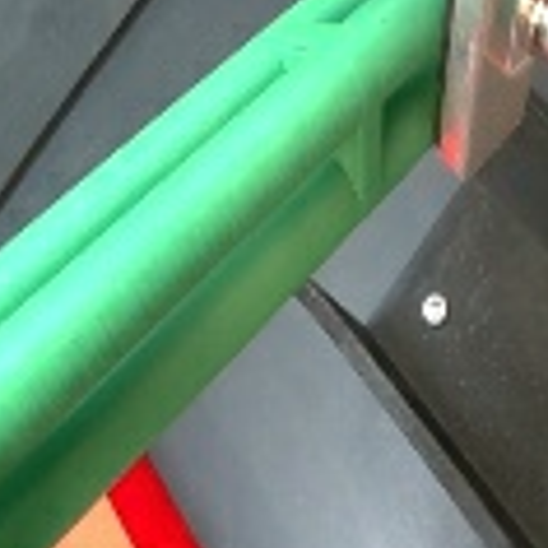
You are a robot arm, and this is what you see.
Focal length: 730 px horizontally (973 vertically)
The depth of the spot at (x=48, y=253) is 11.6 centimetres.
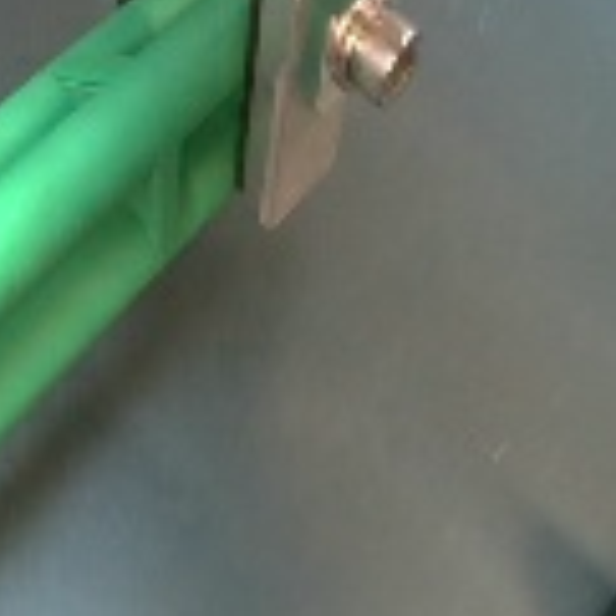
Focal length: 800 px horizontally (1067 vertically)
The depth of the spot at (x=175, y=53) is 12.1 centimetres.
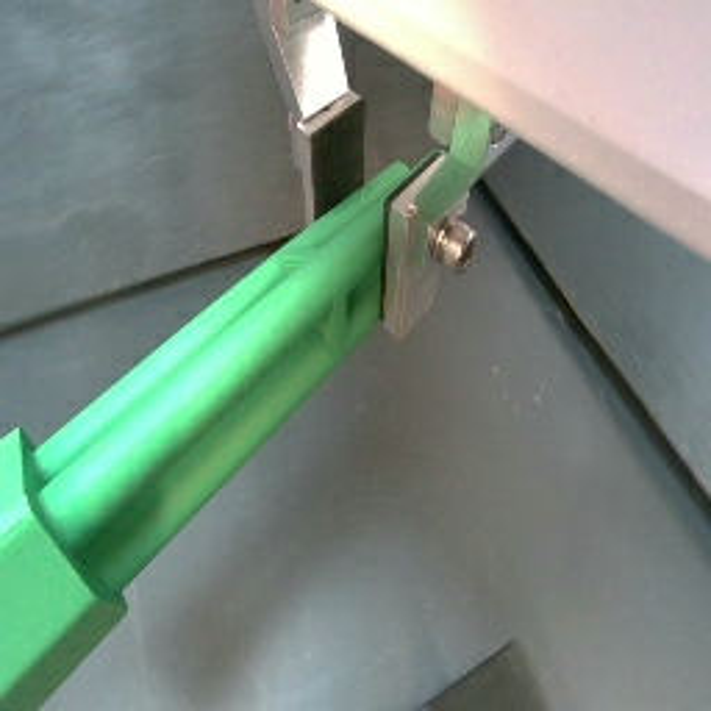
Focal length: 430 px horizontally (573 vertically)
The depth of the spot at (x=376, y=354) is 24.4 centimetres.
